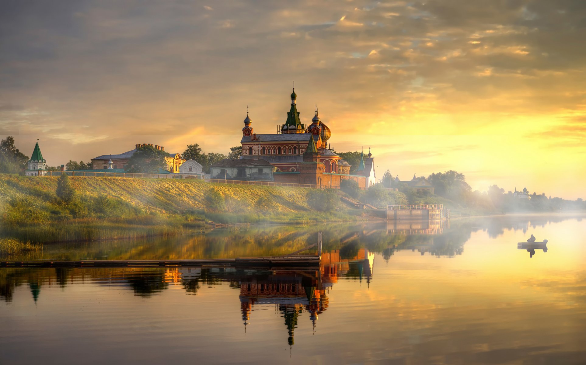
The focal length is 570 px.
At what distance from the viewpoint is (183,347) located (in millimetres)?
17031

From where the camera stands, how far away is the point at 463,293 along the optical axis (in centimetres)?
2645

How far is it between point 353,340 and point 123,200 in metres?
61.7

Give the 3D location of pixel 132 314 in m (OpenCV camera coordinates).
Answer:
(-5.91, 4.88, 21.08)

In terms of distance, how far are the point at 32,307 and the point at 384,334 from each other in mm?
13733

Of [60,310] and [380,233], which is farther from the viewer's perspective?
[380,233]

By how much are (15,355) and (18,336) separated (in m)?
2.09

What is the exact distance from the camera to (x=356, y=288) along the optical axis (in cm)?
2716

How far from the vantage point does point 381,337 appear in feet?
60.4

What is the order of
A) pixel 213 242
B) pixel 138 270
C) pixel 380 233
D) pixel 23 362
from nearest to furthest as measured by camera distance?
1. pixel 23 362
2. pixel 138 270
3. pixel 213 242
4. pixel 380 233

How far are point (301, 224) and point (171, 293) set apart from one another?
171 ft

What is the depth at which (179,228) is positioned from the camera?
2340 inches

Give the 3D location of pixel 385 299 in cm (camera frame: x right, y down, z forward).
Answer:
(400, 506, 2483)

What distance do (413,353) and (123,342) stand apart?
346 inches

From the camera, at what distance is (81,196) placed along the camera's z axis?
223ft

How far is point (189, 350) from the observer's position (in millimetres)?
16828

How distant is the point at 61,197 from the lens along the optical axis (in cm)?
6175

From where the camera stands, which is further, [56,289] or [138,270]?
[138,270]

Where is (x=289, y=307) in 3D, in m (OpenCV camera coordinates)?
(-0.14, 5.00, 22.95)

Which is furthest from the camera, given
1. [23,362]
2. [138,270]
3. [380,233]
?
[380,233]

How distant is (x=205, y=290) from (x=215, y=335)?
25.0ft

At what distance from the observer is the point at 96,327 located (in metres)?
19.4

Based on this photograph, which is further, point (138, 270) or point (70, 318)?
point (138, 270)
